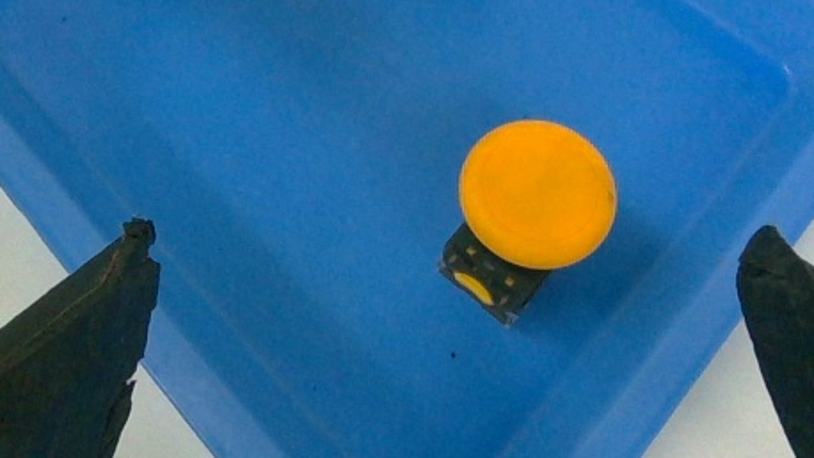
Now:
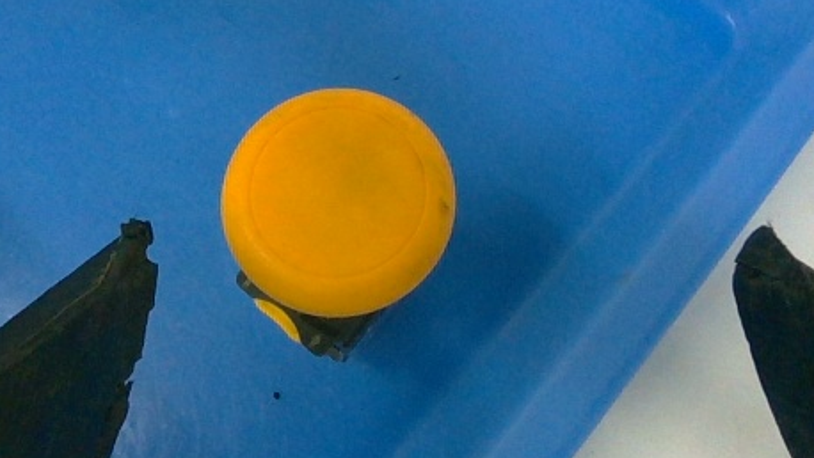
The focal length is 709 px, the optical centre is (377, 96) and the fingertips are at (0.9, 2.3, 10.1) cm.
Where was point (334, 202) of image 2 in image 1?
[538, 194]
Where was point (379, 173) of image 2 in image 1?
[566, 175]
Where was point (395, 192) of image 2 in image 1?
[578, 187]
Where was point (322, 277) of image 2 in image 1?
[535, 242]
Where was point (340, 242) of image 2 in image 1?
[545, 220]
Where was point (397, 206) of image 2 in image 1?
[580, 196]
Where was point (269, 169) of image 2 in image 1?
[493, 173]
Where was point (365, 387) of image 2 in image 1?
[519, 350]
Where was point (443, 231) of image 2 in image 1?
[611, 213]
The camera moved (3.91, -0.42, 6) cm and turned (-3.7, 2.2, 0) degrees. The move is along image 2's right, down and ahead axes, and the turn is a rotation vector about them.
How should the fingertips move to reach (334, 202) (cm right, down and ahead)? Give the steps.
In image 1: (538, 194)
Lens distortion: small
Without the rotation = (538, 194) rotated by (3.7, -2.2, 0) degrees = (509, 147)
Parallax in x = 509 - 334 = 175 px
Pixels from centre = 509 - 377 = 132 px
Depth = (focal length * move right - pixels from centre * move ahead) / parallax = (709 * 3.91 - 132 * 6) / 175 = (2772.19 - 792) / 175 = 1980.19 / 175 = 11.3 cm
Right of the camera = (x - centre x) * depth / focal length = (334 - 377) * 11.3 / 709 = -0.7 cm
Down from the camera = (y - centre y) * depth / focal length = (202 - 96) * 11.3 / 709 = 1.7 cm
Offset = (right, down, depth) - fingertips = (-0.7, 1.7, 11.3) - (0.9, 2.3, 10.1) = (-1.6, -0.6, 1.2) cm
Is that point where the fingertips would close? maybe
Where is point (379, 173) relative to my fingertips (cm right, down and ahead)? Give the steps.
In image 1: (566, 175)
Lens distortion: small
Without the rotation = (566, 175) rotated by (3.7, -2.2, 0) degrees = (536, 128)
Parallax in x = 536 - 379 = 157 px
Pixels from centre = 536 - 377 = 159 px
Depth = (focal length * move right - pixels from centre * move ahead) / parallax = (709 * 3.91 - 159 * 6) / 157 = (2772.19 - 954) / 157 = 1818.19 / 157 = 11.6 cm
Right of the camera = (x - centre x) * depth / focal length = (379 - 377) * 11.6 / 709 = 0.0 cm
Down from the camera = (y - centre y) * depth / focal length = (173 - 96) * 11.6 / 709 = 1.3 cm
Offset = (right, down, depth) - fingertips = (0.0, 1.3, 11.6) - (0.9, 2.3, 10.1) = (-0.9, -1.0, 1.5) cm
Is that point where the fingertips would close? no
